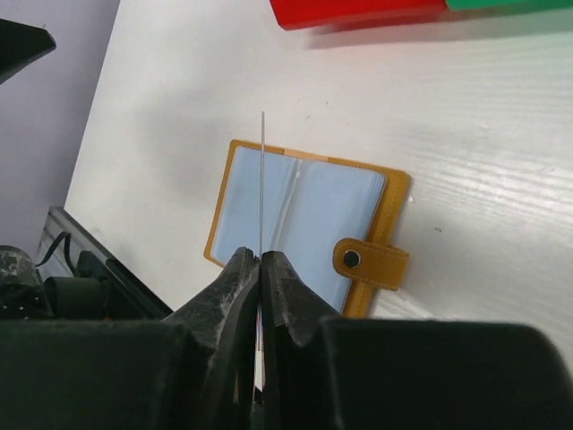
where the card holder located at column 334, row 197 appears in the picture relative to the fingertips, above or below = above
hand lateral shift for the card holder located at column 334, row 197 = right: 4.5cm
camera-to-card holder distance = 24.4cm
